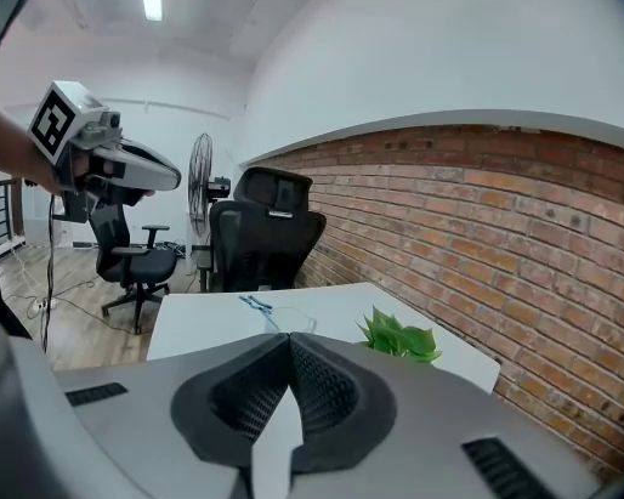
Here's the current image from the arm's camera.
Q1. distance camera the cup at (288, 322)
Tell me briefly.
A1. Looks like 13 in.

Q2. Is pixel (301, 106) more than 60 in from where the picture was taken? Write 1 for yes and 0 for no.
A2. 0

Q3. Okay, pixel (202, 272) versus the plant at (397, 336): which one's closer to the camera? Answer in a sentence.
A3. The plant at (397, 336) is closest.

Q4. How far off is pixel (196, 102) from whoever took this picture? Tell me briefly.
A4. 72 in from the camera.

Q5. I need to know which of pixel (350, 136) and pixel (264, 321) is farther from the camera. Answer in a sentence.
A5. Pixel (350, 136), it's more distant.

